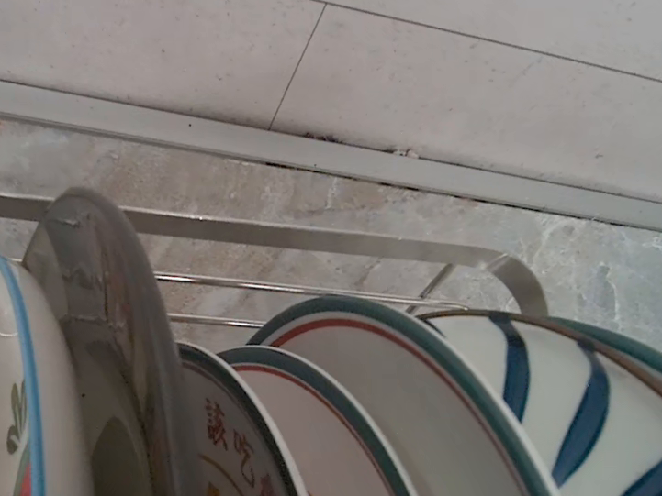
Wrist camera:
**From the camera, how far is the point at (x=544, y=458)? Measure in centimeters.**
Close to 18.8 cm.

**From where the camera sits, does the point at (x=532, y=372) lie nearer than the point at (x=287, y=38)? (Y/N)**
Y

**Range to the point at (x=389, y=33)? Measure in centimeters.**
Looks like 37.7 cm.

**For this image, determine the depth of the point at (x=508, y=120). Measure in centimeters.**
Looks like 44.7 cm.

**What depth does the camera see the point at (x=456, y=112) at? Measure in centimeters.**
Its depth is about 43.5 cm.

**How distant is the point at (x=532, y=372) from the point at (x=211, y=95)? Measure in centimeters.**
Roughly 26.9 cm.

